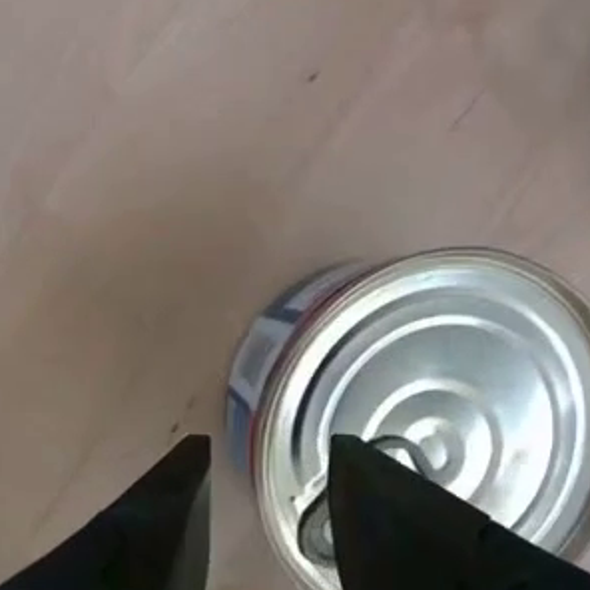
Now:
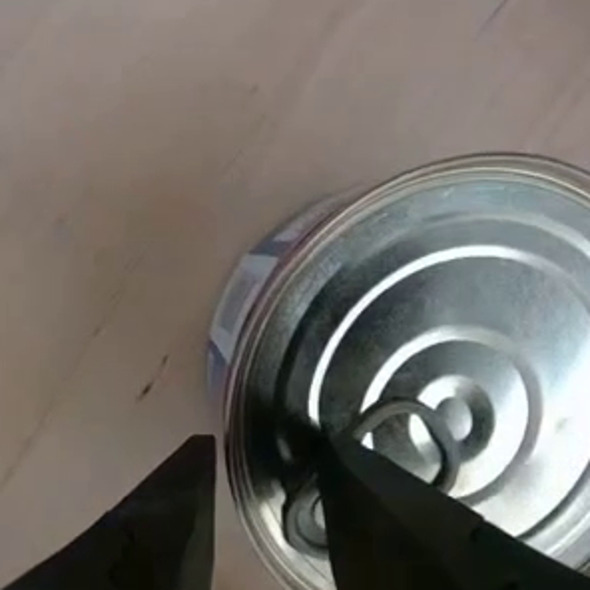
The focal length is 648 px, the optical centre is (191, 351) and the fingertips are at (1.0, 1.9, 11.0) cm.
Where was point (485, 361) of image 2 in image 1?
[457, 407]
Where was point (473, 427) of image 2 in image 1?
[448, 459]
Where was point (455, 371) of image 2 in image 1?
[434, 414]
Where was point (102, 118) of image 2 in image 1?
[144, 205]
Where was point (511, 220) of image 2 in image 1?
[476, 296]
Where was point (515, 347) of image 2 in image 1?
[480, 396]
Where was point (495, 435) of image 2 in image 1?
[465, 465]
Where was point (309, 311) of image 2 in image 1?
[320, 368]
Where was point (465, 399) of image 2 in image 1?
[441, 436]
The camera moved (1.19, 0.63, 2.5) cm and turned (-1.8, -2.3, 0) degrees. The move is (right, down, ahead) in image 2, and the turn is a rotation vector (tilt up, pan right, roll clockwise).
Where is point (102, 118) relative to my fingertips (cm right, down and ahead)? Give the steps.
Same point in image 1: (144, 205)
Lens distortion: small
Corrected for the turn = (144, 205) rotated by (1.8, 2.3, 0) degrees = (170, 184)
Parallax in x = 170 - 102 = 68 px
Pixels from centre = 170 - 191 = -21 px
Depth = (focal length * move right - pixels from centre * move ahead) / parallax = (648 * 1.19 - (-21) * 2.5) / 68 = (771.12 - (-52.5)) / 68 = 823.62 / 68 = 12.1 cm
Right of the camera = (x - centre x) * depth / focal length = (102 - 191) * 12.1 / 648 = -1.7 cm
Down from the camera = (y - centre y) * depth / focal length = (118 - 351) * 12.1 / 648 = -4.4 cm
Offset = (right, down, depth) - fingertips = (-1.7, -4.4, 12.1) - (1.0, 1.9, 11.0) = (-2.7, -6.3, 1.1) cm
Between the fingers? no
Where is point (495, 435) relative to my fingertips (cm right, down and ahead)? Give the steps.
Same point in image 1: (465, 465)
Lens distortion: small, but there's too little parallax to triangulate reliably
Estimated depth: about 10.4 cm
Right of the camera = (x - centre x) * depth / focal length = (495 - 191) * 10.4 / 648 = 4.9 cm
Down from the camera = (y - centre y) * depth / focal length = (435 - 351) * 10.4 / 648 = 1.3 cm
Offset = (right, down, depth) - fingertips = (4.9, 1.3, 10.4) - (1.0, 1.9, 11.0) = (3.9, -0.6, -0.6) cm
Between the fingers? maybe
